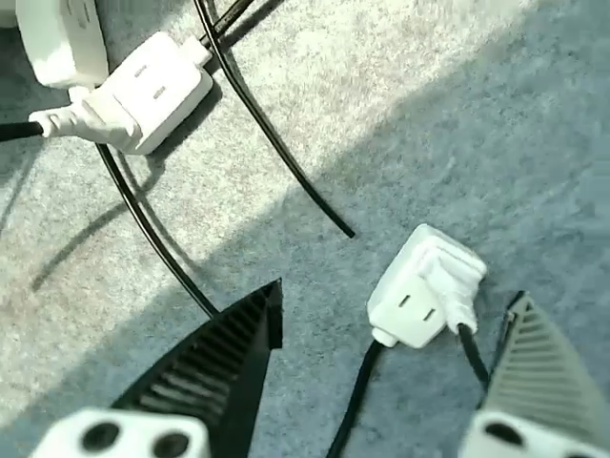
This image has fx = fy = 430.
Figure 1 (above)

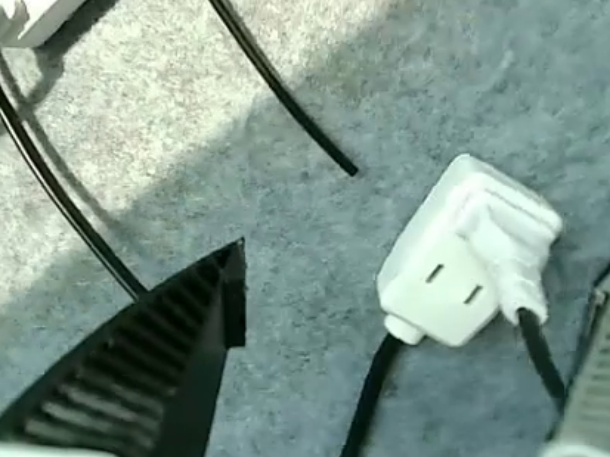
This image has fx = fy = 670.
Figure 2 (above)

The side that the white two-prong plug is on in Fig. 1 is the right.
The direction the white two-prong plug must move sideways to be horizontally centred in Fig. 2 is left.
